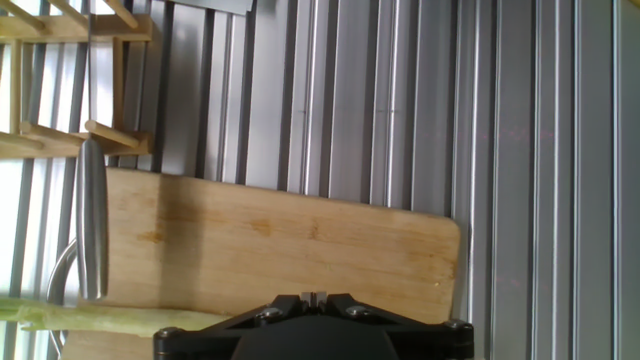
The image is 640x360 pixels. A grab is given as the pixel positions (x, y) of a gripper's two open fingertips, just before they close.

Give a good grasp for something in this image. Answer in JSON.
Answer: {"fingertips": [[63, 187], [148, 219]]}

